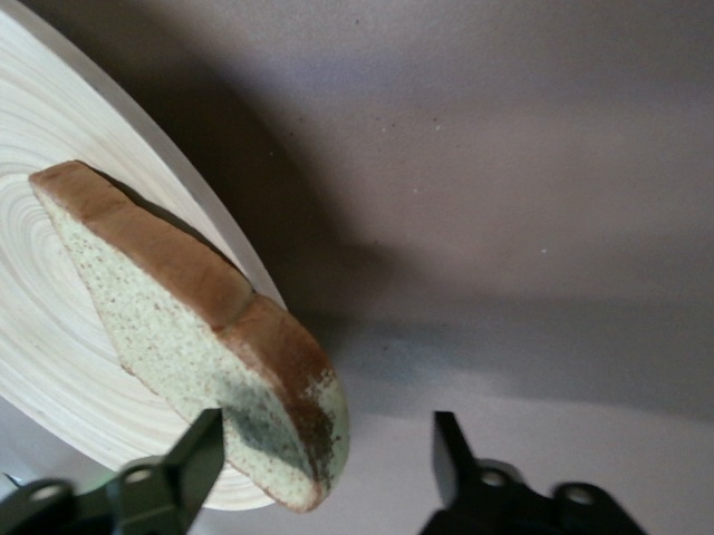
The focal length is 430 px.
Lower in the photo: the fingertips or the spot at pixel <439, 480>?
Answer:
In the photo, the spot at pixel <439, 480> appears lower than the fingertips.
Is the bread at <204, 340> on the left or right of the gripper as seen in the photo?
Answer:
Hmm, left.
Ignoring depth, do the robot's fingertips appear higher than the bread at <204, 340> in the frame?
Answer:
No.
